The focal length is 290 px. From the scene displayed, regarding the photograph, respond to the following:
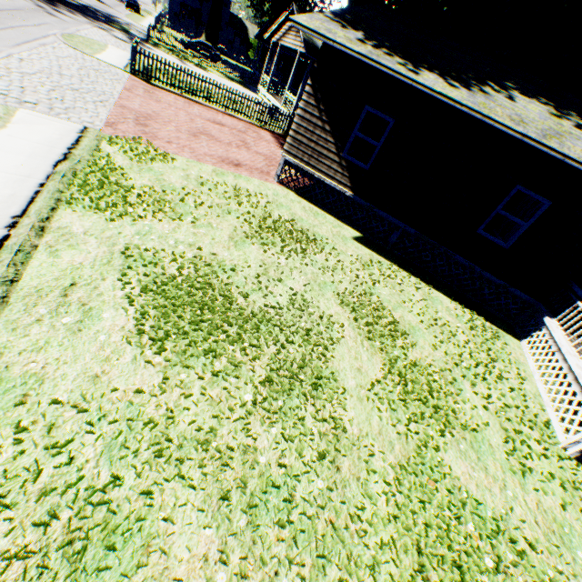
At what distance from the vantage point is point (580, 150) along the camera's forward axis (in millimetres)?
7074

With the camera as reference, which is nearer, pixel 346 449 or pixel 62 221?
pixel 346 449

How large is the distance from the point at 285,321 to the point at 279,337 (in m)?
0.43

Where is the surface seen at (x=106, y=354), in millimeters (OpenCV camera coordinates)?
(-2320, 796, 3666)

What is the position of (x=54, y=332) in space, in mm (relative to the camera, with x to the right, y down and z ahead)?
(-2940, 513, 3611)

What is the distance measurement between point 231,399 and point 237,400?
0.09m

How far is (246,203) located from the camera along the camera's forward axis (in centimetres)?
883

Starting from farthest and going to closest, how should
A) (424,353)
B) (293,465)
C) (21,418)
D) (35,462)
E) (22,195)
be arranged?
(424,353), (22,195), (293,465), (21,418), (35,462)

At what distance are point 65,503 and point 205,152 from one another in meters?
10.8

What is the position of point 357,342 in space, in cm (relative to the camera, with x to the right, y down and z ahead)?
(135, 104, 587)

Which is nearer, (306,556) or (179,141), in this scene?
(306,556)

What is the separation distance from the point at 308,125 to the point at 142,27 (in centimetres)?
4030

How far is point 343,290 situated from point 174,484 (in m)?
5.29

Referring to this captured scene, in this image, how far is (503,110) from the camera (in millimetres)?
7484

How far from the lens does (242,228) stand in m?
7.52

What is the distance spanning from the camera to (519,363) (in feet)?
26.2

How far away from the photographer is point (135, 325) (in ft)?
13.3

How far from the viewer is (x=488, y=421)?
18.5 feet

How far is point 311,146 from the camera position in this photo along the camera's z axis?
10.2 meters

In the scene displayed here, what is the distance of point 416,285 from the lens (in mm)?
9164

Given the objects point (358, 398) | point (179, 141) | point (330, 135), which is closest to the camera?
point (358, 398)

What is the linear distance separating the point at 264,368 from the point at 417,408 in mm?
2868

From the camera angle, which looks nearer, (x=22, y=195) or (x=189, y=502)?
(x=189, y=502)
